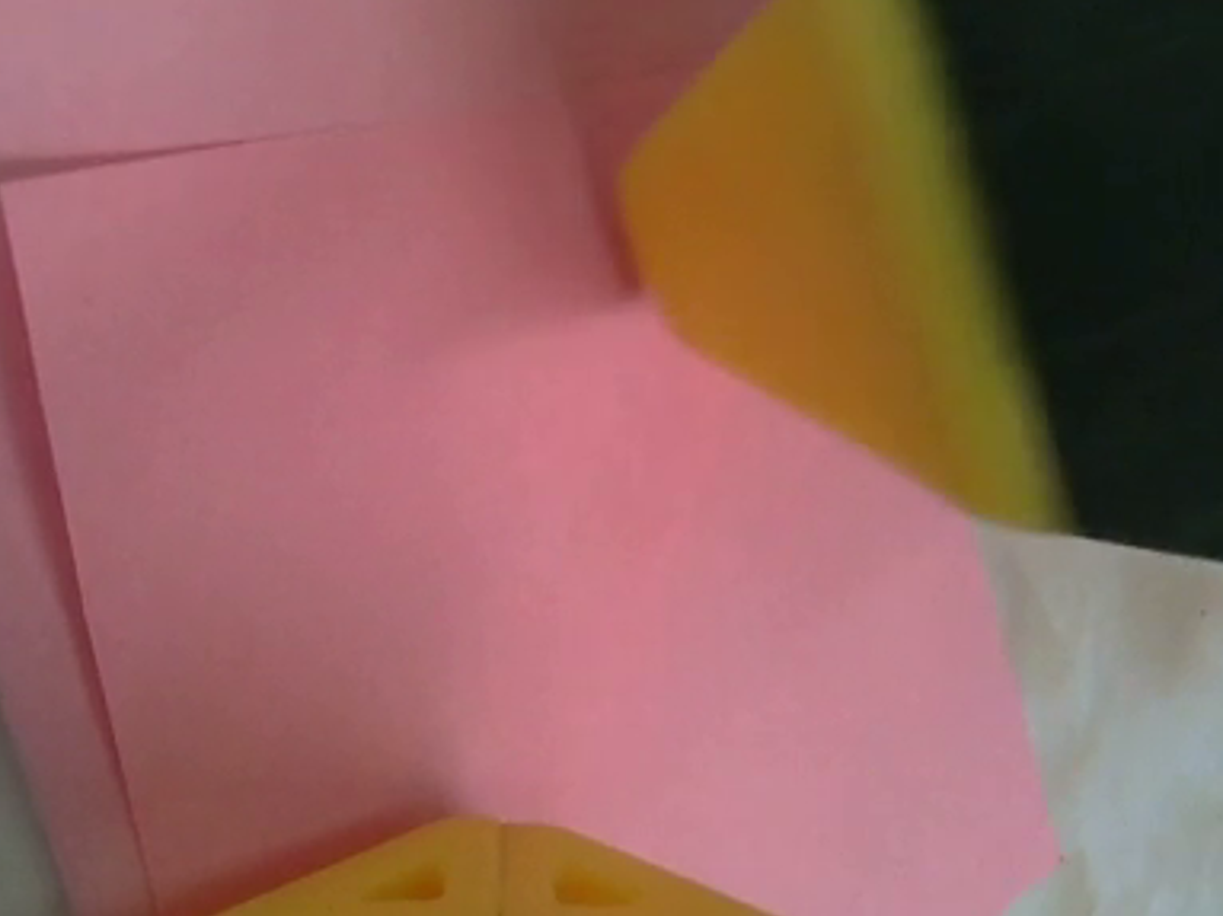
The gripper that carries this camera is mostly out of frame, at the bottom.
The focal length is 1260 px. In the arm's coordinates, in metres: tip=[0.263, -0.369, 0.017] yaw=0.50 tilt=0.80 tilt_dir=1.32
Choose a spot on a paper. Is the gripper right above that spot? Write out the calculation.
Paper: pixel (435, 544)
Spot straight below the gripper: (481, 879)
Error right in the picture ≈ -0.006 m
Error up in the picture ≈ 0.026 m
Picture right, in the arm's axes = (cos(yaw), sin(yaw)) = (cos(0.50), sin(0.50)) = (0.878, 0.479)
Picture up, in the arm's axes = (-sin(yaw), cos(yaw)) = (-0.479, 0.878)
Move = error right × picture right + error up × picture up = -0.006 × (0.878, 0.479) + 0.026 × (-0.479, 0.878) = (-0.018, 0.020) m
Target = tip + move = (0.263, -0.369) + (-0.018, 0.020) = (0.245, -0.349) m
Distance to move = √((-0.018)² + 0.020²) = 0.027 m
Lined up (within 0.02 m)? 0.027 ≥ 0.02, so no
